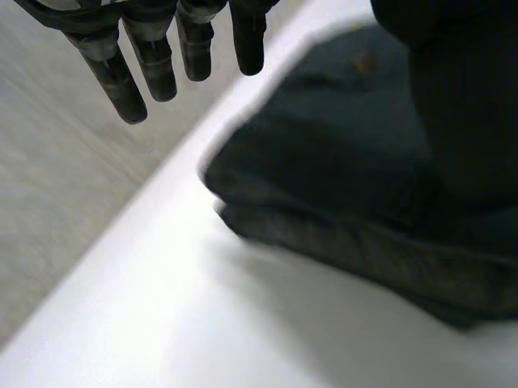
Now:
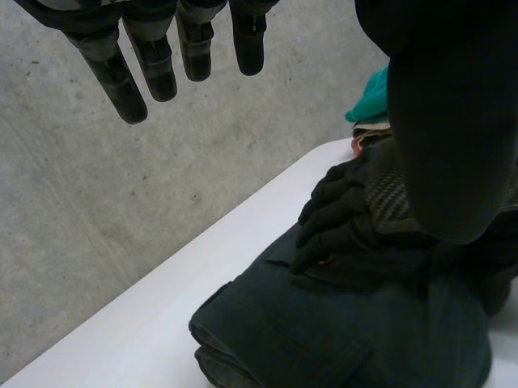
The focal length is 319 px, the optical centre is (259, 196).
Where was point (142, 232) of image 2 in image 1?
[139, 127]
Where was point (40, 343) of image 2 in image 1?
[75, 251]
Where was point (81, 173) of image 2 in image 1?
[49, 70]
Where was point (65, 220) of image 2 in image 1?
[52, 127]
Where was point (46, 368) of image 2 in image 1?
[86, 269]
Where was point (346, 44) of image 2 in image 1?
out of view
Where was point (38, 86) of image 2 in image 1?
out of view
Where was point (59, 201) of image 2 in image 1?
[37, 107]
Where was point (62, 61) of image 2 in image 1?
out of view
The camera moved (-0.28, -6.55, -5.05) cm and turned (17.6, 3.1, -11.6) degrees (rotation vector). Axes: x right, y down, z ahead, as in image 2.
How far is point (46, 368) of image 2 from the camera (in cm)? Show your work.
In image 1: (86, 269)
Lens distortion: small
With the camera's turn undone = (86, 269) rotated by (-17.6, -3.1, 11.6) degrees = (18, 341)
Parallax in x = 18 - 46 = -28 px
Pixels from centre = 18 - 259 = -241 px
Depth = (focal length * move right - pixels from centre * move ahead) / parallax = (319 * (-0.28) - (-241) * (-5.05)) / (-28) = (-89.32 - 1217.05) / (-28) = -1306.37 / (-28) = 46.7 cm
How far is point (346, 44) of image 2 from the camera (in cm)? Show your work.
In image 1: out of view, so can't triangulate
Estimated depth ≈ 107.0 cm
